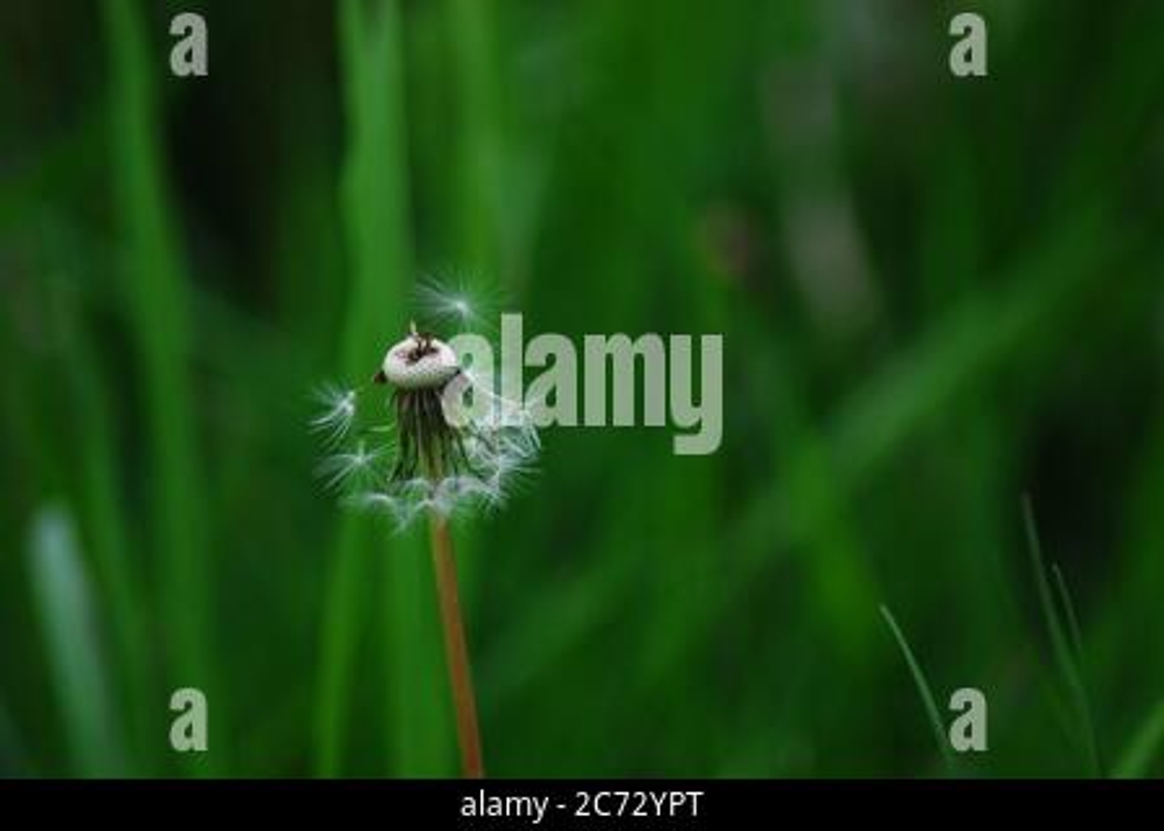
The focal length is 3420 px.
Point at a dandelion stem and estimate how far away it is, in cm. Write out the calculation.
Position in the image: (455, 650)
Edge pixels: (437, 515), (474, 777)
Size in the image = sqrt((474 - 437)**2 + (777 - 515)**2) = 265 px
Actual size ~ 3.1 cm
Distance from the camera = focal length * actual size / size in the image = 3420 * 3.1 / 265 = 40.0 cm
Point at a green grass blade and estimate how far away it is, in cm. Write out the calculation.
Position in the image: (1063, 642)
Edge pixels: (1024, 499), (1100, 775)
Size in the image = sqrt((1100 - 1024)**2 + (775 - 499)**2) = 286 px
Actual size ~ 3.4 cm
Distance from the camera = focal length * actual size / size in the image = 3420 * 3.4 / 286 = 40.7 cm
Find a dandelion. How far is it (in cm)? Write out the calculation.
Position in the image: (432, 476)
Edge pixels: (417, 331), (474, 772)
Size in the image = sqrt((474 - 417)**2 + (772 - 331)**2) = 445 px
Actual size ~ 5.2 cm
Distance from the camera = focal length * actual size / size in the image = 3420 * 5.2 / 445 = 40.0 cm
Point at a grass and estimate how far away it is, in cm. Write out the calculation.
Position in the image: (923, 692)
Edge pixels: (884, 606), (954, 772)
Size in the image = sqrt((954 - 884)**2 + (772 - 606)**2) = 180 px
Actual size ~ 2.2 cm
Distance from the camera = focal length * actual size / size in the image = 3420 * 2.2 / 180 = 41.8 cm
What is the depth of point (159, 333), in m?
0.505
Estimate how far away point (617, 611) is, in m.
0.571
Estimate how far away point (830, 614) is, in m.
0.562
